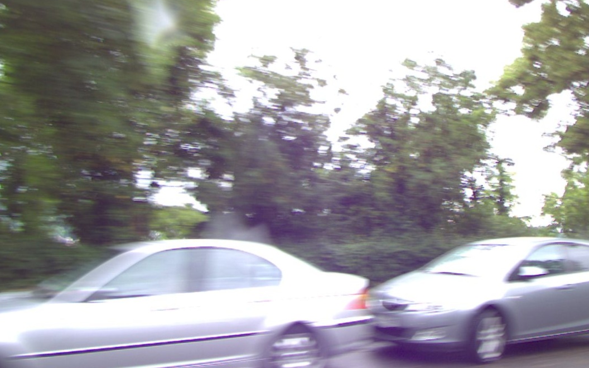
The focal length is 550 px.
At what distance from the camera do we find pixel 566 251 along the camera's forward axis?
7.20 metres

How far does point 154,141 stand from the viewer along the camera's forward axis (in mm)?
11464

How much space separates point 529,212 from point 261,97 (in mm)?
16294

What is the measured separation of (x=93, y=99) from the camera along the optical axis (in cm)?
722

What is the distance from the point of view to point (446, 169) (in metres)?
14.2

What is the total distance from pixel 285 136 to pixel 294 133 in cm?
37

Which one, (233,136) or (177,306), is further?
(233,136)

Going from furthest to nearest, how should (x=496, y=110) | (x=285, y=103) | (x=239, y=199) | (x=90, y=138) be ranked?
(x=496, y=110) > (x=285, y=103) > (x=239, y=199) > (x=90, y=138)

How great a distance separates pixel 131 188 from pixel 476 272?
774cm

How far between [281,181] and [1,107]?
210 inches

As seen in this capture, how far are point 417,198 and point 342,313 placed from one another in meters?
9.94

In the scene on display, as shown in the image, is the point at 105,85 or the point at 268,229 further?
the point at 268,229

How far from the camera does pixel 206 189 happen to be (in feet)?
37.9

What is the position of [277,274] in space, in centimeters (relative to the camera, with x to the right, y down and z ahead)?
(-17, 90, 566)

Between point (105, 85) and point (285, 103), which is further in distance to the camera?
point (285, 103)

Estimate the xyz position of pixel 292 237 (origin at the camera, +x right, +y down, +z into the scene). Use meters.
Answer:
(-0.05, 1.25, 13.34)

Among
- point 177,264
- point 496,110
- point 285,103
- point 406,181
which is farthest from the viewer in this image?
point 496,110

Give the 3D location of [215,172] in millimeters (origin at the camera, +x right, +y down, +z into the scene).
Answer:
(-1798, -241, 12649)

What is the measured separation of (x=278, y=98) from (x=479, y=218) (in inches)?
345

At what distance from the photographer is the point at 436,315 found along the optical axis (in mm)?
6162

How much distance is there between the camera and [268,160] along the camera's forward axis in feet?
37.3

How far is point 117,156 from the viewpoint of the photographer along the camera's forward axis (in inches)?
417

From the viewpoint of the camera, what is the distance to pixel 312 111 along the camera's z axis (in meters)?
12.4
